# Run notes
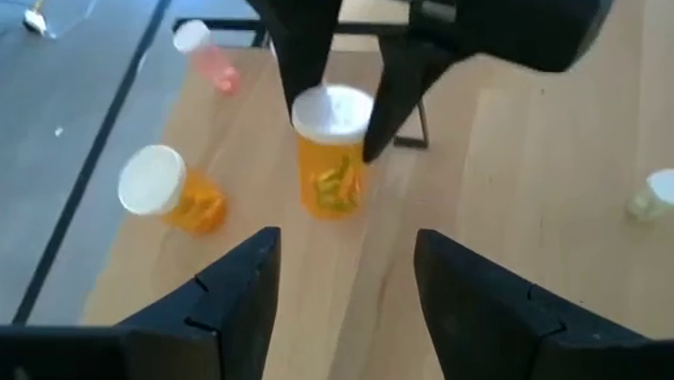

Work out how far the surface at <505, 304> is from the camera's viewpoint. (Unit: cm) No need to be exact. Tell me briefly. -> The depth is 7 centimetres.
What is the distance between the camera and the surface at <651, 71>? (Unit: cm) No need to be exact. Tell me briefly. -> Roughly 42 centimetres.
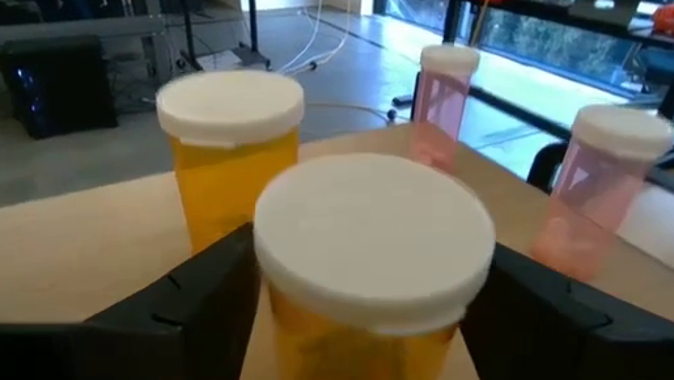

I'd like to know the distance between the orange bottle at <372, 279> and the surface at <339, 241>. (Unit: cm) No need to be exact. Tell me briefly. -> About 1 centimetre.
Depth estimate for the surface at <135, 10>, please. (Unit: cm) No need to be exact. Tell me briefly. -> It's roughly 186 centimetres from the lens.
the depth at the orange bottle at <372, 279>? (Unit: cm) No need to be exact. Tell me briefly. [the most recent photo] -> Around 7 centimetres.
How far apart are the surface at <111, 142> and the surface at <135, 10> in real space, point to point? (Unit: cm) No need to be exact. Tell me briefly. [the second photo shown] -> Estimated: 62 centimetres.
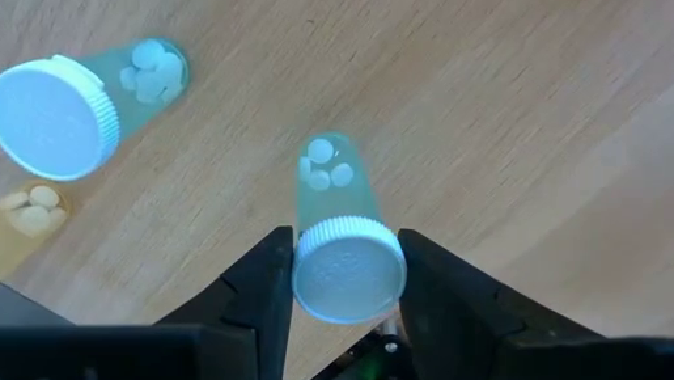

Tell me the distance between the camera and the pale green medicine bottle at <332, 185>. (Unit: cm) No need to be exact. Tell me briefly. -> Somewhere near 13 centimetres.
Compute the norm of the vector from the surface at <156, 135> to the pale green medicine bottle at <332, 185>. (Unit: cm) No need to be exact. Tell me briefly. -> Around 7 centimetres, point to point.
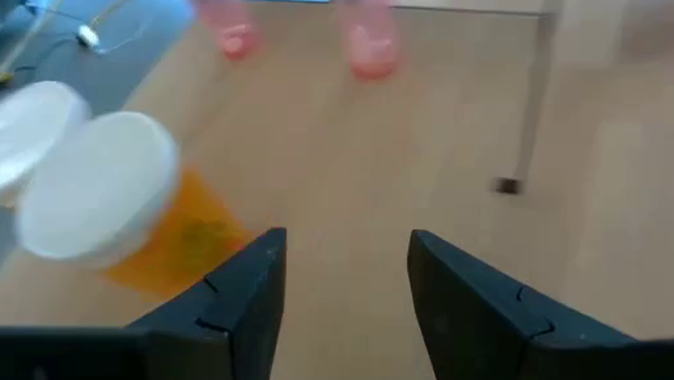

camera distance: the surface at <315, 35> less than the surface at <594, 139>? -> Yes.
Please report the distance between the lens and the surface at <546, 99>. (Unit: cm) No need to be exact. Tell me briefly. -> Approximately 34 centimetres.
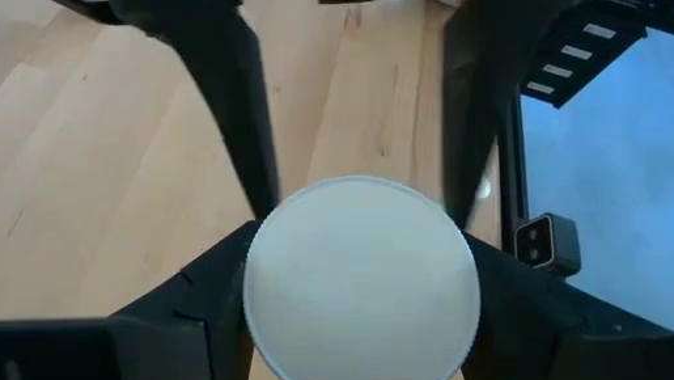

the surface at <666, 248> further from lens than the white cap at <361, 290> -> Yes.
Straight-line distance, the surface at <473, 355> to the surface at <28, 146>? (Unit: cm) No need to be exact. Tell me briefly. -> Somewhere around 38 centimetres.
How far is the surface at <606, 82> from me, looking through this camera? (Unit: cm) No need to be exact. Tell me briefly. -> Looks like 180 centimetres.
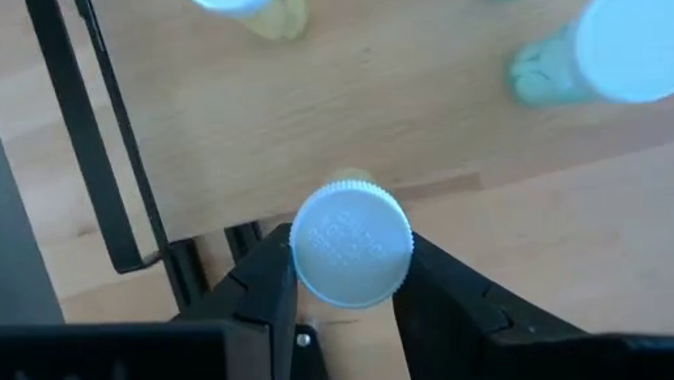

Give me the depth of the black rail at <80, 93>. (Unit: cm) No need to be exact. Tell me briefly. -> Around 14 centimetres.
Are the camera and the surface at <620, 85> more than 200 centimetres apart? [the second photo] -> Yes.
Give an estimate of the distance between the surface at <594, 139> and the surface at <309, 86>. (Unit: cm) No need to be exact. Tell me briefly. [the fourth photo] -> Roughly 22 centimetres.
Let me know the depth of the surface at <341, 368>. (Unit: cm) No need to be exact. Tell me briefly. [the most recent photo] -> Roughly 32 centimetres.
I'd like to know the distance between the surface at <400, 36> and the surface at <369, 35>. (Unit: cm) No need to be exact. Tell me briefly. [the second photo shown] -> Straight line: 22 centimetres.
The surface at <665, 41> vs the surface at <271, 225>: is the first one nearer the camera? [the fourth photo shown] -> No.
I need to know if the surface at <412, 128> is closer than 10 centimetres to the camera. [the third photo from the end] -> No.
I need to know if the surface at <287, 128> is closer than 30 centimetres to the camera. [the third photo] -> Yes.
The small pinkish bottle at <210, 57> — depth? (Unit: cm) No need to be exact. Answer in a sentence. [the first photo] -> The camera is 32 centimetres from the small pinkish bottle at <210, 57>.
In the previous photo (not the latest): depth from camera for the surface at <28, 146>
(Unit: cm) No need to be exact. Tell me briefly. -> 33 centimetres, roughly.
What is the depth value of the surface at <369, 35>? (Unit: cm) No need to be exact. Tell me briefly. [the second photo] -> 314 centimetres or so.
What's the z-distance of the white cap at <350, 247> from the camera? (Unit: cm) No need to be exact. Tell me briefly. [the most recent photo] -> The depth is 9 centimetres.
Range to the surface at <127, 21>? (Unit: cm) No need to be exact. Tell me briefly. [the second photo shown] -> Close to 184 centimetres.
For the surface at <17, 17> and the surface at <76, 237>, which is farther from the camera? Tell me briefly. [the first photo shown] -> The surface at <17, 17>.
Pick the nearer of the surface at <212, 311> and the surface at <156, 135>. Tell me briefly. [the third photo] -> The surface at <212, 311> is closer.
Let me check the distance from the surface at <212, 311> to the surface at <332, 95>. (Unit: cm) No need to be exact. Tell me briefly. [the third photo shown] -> It comes to 10 centimetres.
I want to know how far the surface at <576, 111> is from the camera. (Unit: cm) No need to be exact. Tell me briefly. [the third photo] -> Depth: 15 centimetres.
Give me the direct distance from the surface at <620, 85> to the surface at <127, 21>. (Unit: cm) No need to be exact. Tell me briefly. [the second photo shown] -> Looks like 270 centimetres.
